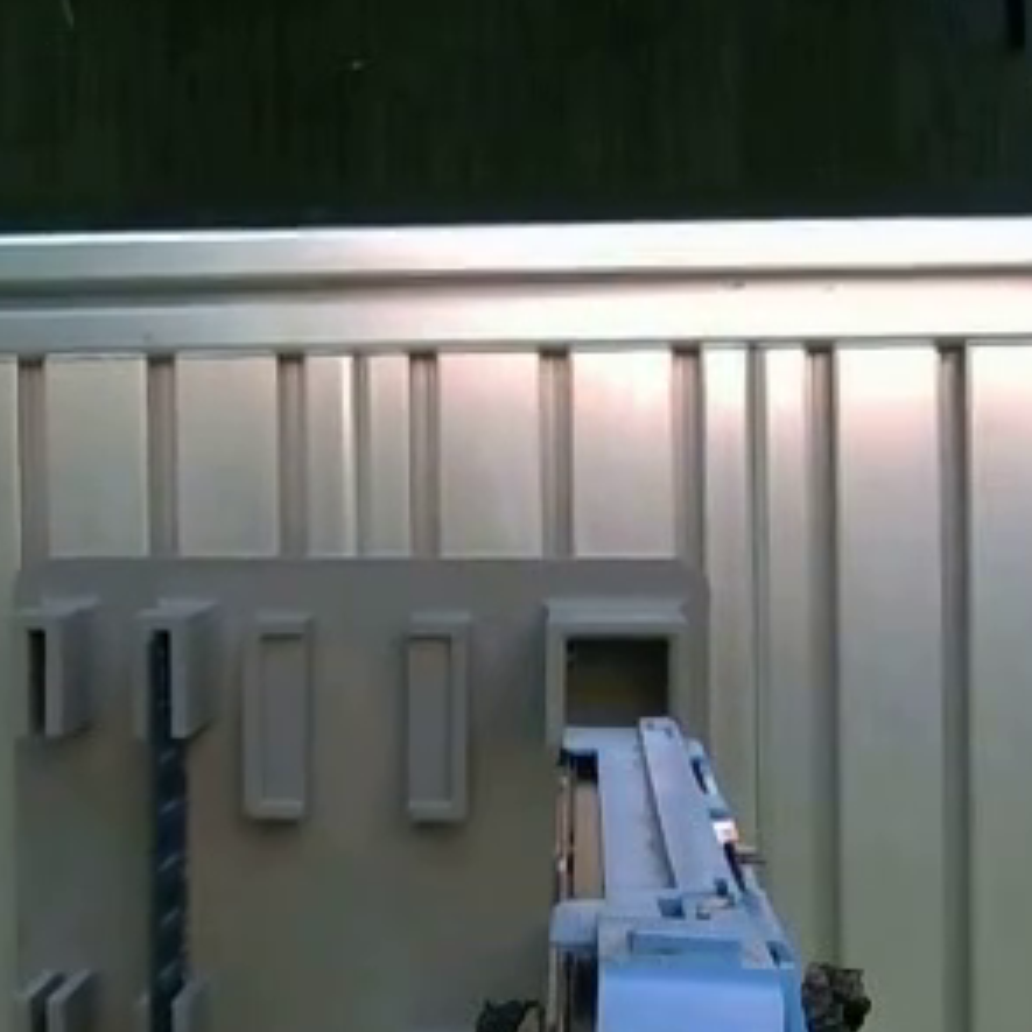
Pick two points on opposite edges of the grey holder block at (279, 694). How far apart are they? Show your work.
Actual span ~ 6.0 cm
Edge pixels: (279, 613), (279, 820)
Span in the image = 820 - 613 = 207 px
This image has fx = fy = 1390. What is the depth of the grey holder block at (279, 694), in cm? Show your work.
Distance = focal length * actual span / span in the image = 1390 * 6.0 / 207 = 40.3 cm
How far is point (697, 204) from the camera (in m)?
1.237
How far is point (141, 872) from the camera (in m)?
0.410
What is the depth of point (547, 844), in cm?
40.7
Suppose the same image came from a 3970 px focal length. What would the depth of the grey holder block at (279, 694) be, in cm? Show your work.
Distance = focal length * actual span / span in the image = 3970 * 6.0 / 207 = 115.1 cm
